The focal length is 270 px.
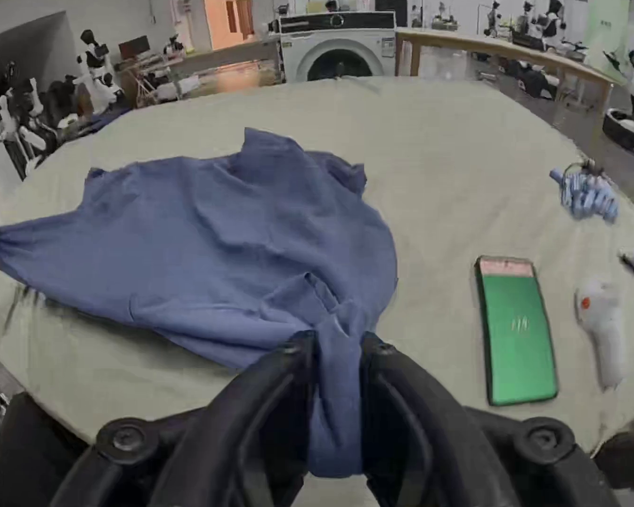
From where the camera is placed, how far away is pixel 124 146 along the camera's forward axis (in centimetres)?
64.4

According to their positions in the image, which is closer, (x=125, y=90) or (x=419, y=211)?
(x=419, y=211)

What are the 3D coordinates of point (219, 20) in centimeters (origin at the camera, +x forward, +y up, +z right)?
(449.7, 545.6, -249.6)

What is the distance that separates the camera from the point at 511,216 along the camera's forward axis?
316 mm

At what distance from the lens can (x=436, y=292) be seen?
0.860 ft

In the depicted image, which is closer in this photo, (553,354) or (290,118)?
(553,354)

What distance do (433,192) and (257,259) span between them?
267 mm

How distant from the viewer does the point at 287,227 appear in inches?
11.97

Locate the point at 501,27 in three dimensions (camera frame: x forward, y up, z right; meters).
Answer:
(3.377, 4.805, 4.023)

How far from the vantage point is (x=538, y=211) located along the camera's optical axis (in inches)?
12.49

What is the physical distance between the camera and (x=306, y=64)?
3.781ft

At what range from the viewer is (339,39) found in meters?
1.025

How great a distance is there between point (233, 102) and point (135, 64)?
4399mm

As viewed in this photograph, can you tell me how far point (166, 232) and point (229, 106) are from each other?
0.626 meters

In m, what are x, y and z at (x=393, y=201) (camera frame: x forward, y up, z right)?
(0.359, 0.072, 0.107)

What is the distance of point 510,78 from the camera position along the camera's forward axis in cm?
311.1

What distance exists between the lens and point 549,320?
21.4cm

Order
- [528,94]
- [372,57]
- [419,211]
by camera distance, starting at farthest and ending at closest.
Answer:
[528,94]
[372,57]
[419,211]

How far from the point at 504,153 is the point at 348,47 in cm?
106.9

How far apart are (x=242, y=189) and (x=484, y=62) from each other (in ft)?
22.027

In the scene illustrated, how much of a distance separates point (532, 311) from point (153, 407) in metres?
0.387

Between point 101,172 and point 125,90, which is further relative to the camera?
point 125,90

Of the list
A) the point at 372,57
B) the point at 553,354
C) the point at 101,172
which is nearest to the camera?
the point at 553,354
